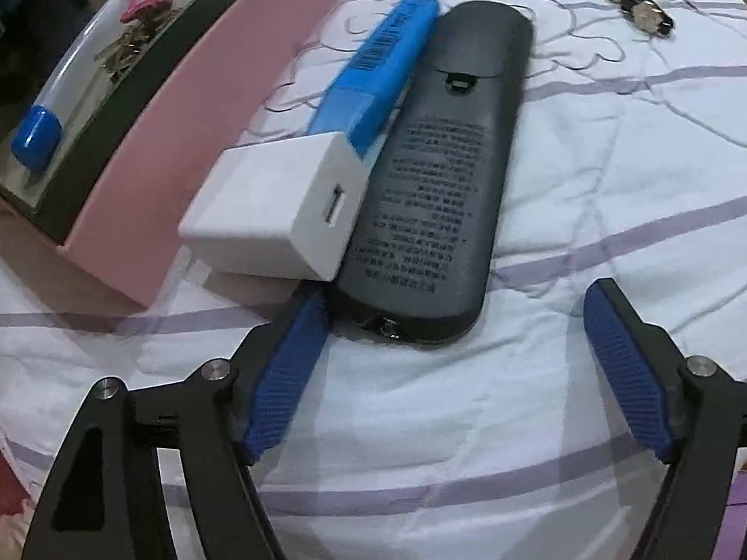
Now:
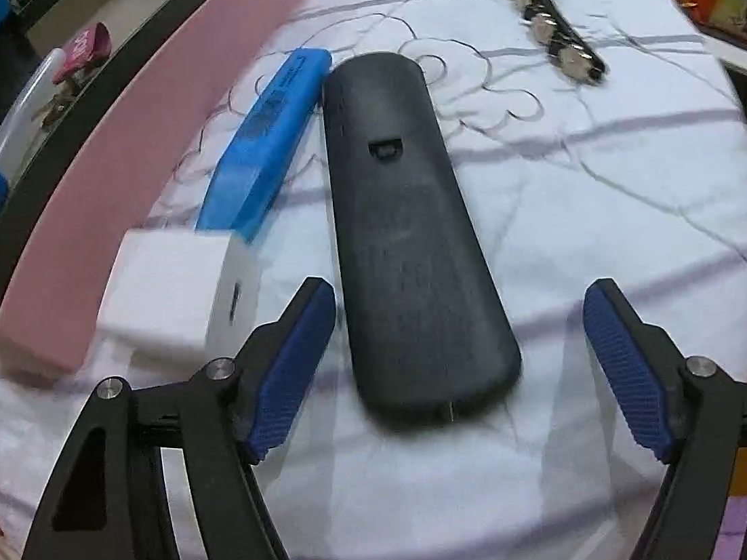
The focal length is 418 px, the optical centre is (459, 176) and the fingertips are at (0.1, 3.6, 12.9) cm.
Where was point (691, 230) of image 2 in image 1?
out of view
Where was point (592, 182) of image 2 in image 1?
[674, 116]
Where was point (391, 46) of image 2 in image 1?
out of view
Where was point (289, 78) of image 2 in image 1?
[400, 20]
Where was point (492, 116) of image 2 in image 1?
[582, 57]
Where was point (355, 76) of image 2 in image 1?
[465, 19]
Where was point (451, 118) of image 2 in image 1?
[544, 57]
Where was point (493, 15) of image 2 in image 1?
out of view
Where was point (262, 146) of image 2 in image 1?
[376, 75]
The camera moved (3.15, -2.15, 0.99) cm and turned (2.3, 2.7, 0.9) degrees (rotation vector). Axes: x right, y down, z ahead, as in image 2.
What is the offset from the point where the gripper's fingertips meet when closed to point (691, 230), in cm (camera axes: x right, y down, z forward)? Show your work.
Match in image 1: out of view, so can't triangulate
Depth by eye ≈ 13.5 cm
Right of the camera ≈ 8.5 cm
Down from the camera ≈ 2.0 cm
Offset = (right, down, depth) - fingertips = (8.5, 2.0, 13.5) - (0.1, 3.6, 12.9) = (8.4, -1.6, 0.6) cm
Between the fingers? no
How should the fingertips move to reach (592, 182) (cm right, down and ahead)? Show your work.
Match in image 1: (674, 116)
Lens distortion: too large to triangulate
Depth by eye ≈ 14.8 cm
Right of the camera ≈ 4.9 cm
Down from the camera ≈ 0.2 cm
Offset = (right, down, depth) - fingertips = (4.9, 0.2, 14.8) - (0.1, 3.6, 12.9) = (4.8, -3.4, 1.9) cm
Between the fingers? no
